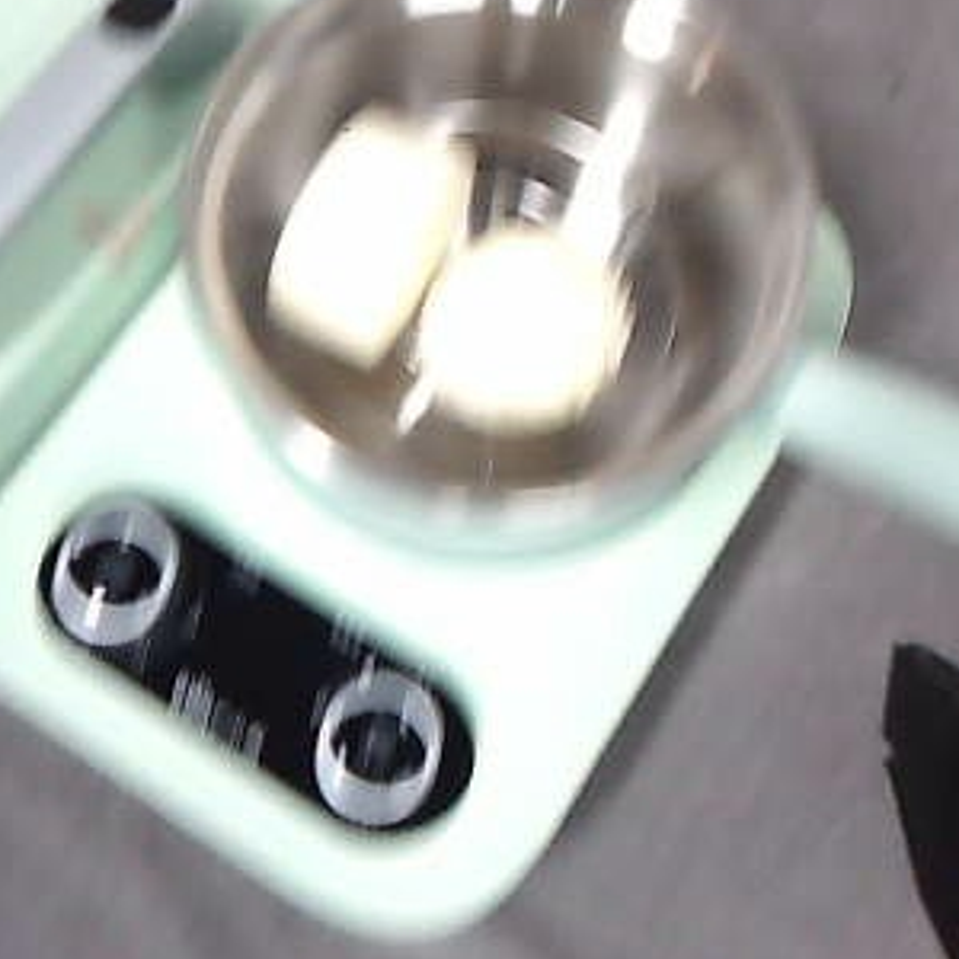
Q1. The smooth cream rounded bun @ (529, 311) less wide than 3 cm?
A1. No.

Q2. How much distance separates the camera from the smooth cream rounded bun @ (529, 311), in cm? Number only.
A2. 36.2

